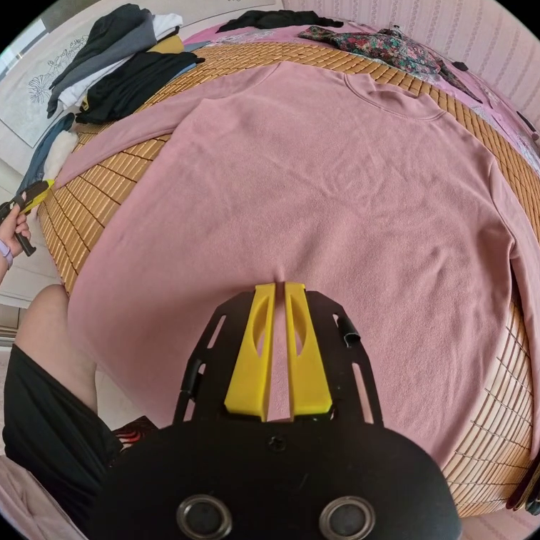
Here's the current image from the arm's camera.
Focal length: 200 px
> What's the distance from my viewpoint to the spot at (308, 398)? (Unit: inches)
2.2 inches.
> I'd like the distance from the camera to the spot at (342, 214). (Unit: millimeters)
215 millimeters.
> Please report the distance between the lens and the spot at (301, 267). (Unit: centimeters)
20.0 centimeters.
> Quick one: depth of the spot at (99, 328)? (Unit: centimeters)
21.2 centimeters.
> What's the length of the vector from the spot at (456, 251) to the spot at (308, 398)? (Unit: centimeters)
28.2 centimeters.
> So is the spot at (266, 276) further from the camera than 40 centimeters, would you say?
No.
